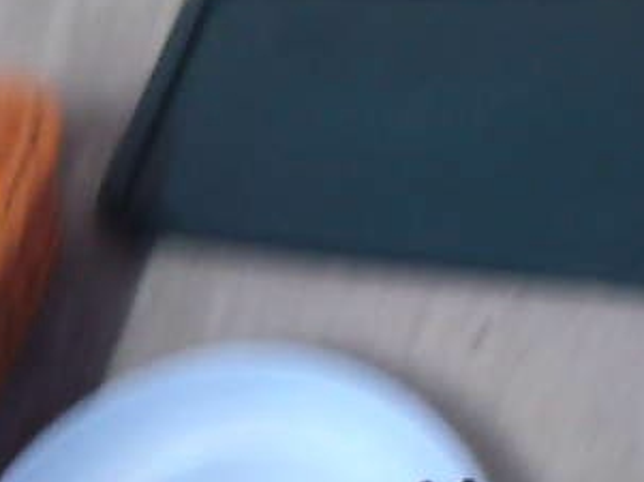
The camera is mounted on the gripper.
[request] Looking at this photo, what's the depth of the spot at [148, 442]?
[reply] 36.0 cm
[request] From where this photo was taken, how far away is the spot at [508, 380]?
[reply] 33.5 cm
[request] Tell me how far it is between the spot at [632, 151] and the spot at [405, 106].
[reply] 9.7 cm
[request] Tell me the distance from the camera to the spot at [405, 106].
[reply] 40.2 cm
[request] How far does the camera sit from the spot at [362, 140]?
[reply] 40.2 cm
